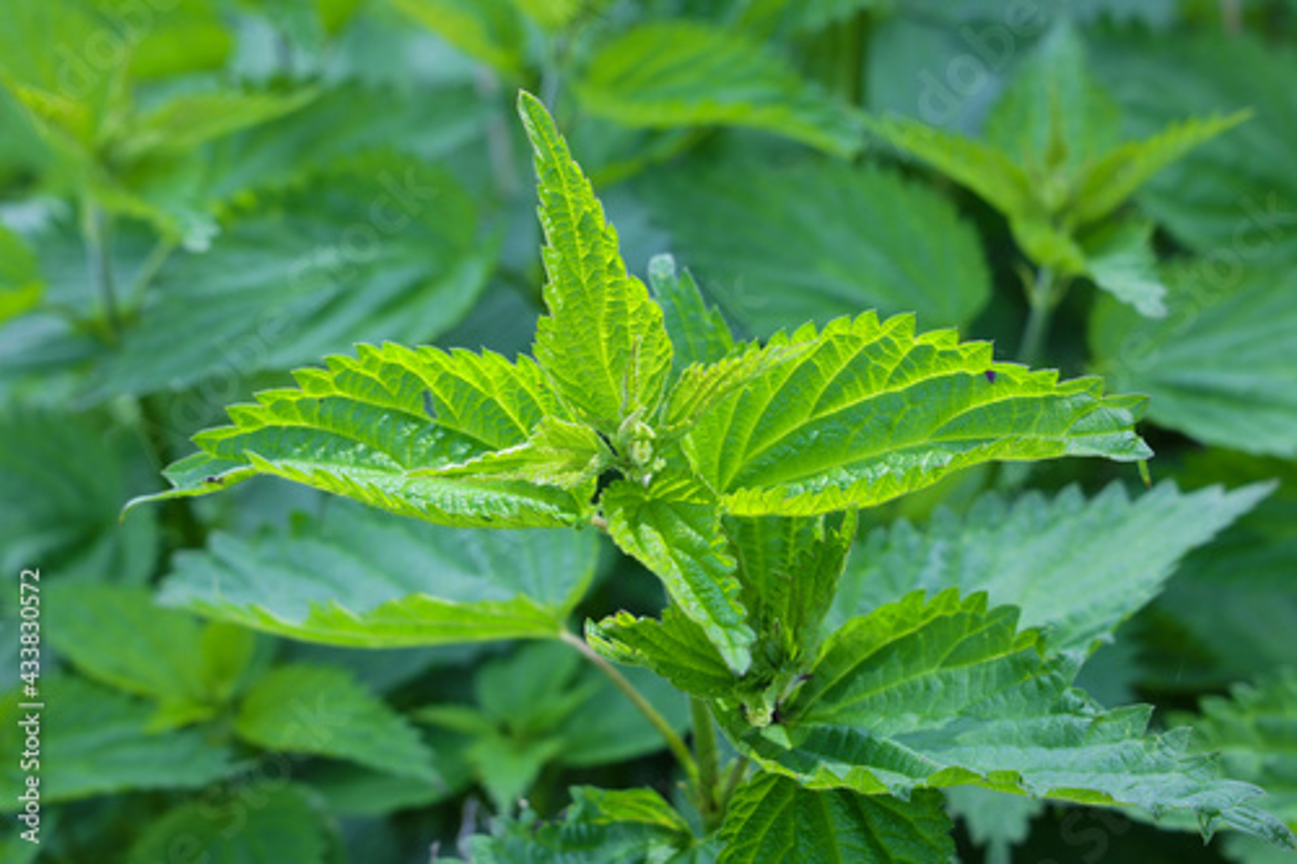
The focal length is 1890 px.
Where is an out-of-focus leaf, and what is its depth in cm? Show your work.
Pixel: (387, 579)
Edge pixels: (169, 579), (590, 579)
Apparent size = 590 - 169 = 421 px
Actual size ≈ 6.4 cm
Distance from the camera = focal length * actual size / apparent size = 1890 * 6.4 / 421 = 28.7 cm
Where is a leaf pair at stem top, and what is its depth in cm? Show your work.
Pixel: (652, 413)
Edge pixels: (201, 437), (1142, 406)
Apparent size = sqrt((1142 - 201)^2 + (437 - 406)^2) = 942 px
Actual size ≈ 11.2 cm
Distance from the camera = focal length * actual size / apparent size = 1890 * 11.2 / 942 = 22.5 cm
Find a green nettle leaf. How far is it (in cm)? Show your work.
Pixel: (893, 419)
Edge pixels: (686, 439), (1142, 398)
Apparent size = sqrt((1142 - 686)^2 + (439 - 398)^2) = 458 px
Actual size ≈ 5.5 cm
Distance from the camera = focal length * actual size / apparent size = 1890 * 5.5 / 458 = 22.7 cm
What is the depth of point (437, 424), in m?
0.233
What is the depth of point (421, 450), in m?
0.230
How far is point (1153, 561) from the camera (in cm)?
26.3
